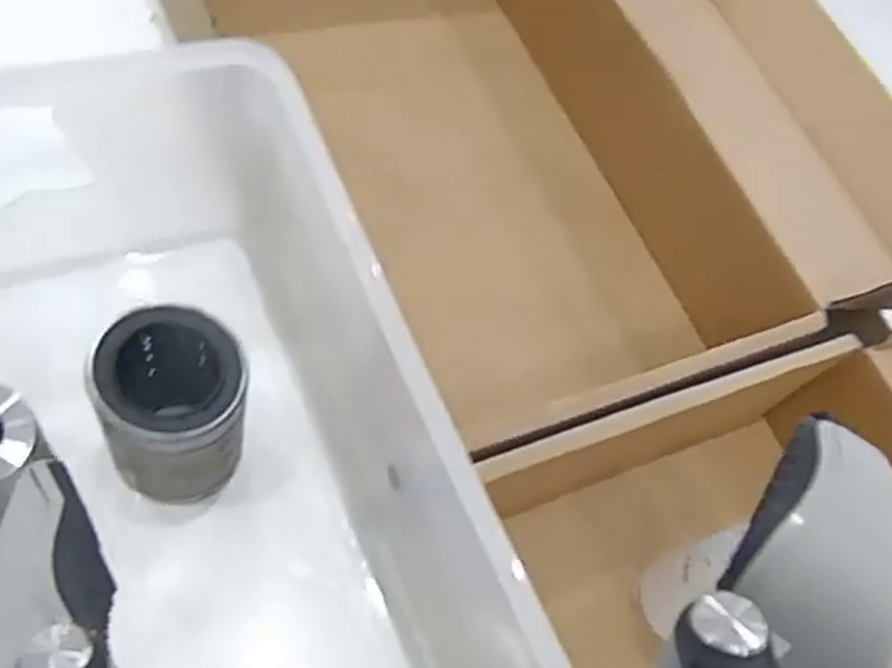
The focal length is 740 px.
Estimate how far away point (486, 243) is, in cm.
38.0
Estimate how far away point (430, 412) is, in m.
0.23
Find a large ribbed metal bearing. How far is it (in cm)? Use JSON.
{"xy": [164, 373], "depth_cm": 26.5}
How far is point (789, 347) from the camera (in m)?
0.33
